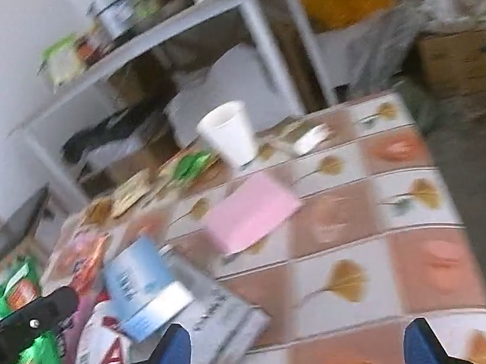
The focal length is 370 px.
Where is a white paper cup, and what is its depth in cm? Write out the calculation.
Pixel: (224, 128)
Endpoints: (214, 148), (250, 123)
Size in the image = sqrt((250 - 214)^2 + (148 - 123)^2) = 44 px
True size ≈ 6.7 cm
Depth = focal length * true size / size in the image = 370 * 6.7 / 44 = 56.3 cm
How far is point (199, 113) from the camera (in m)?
1.483
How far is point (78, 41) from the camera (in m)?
1.117
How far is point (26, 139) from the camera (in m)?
1.240
